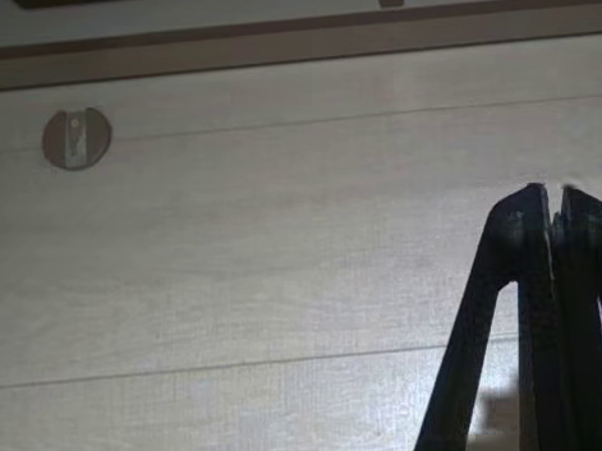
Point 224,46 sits 71 cm from the camera.
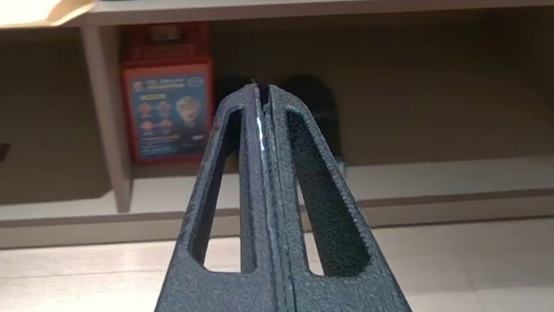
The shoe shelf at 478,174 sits 97 cm from the camera.
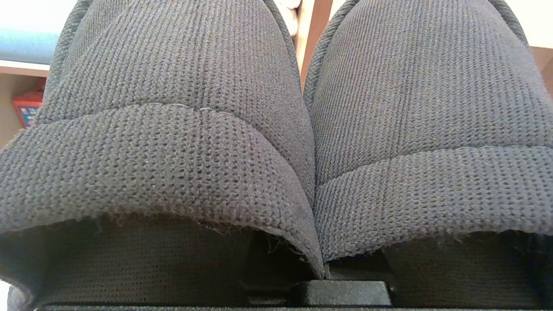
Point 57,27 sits 60 cm from the camera.
